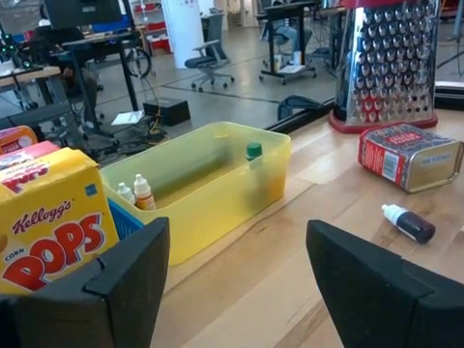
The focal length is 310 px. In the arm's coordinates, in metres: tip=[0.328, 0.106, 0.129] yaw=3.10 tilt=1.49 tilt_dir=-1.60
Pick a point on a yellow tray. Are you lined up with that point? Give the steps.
Yellow tray: pixel (217, 184)
Going straight down, the gripper lands: below the picture
Gap right in the picture ≈ -0.009 m
Gap up in the picture ≈ 0.159 m
Picture right, in the arm's axes = (cos(yaw), sin(yaw)) = (cos(3.10), sin(3.10)) = (-0.999, 0.042)
Picture up, in the arm's axes = (-sin(yaw), cos(yaw)) = (-0.042, -0.999)
Move = gap right × picture right + gap up × picture up = -0.009 × (-0.999, 0.042) + 0.159 × (-0.042, -0.999) = (0.002, -0.159) m
Target = tip + move = (0.328, 0.106) + (0.002, -0.159) = (0.330, -0.053) m
Length of the move = √(0.002² + (-0.159)²) = 0.159 m
Lined up (within 0.02 m)? 0.159 ≥ 0.02, so no
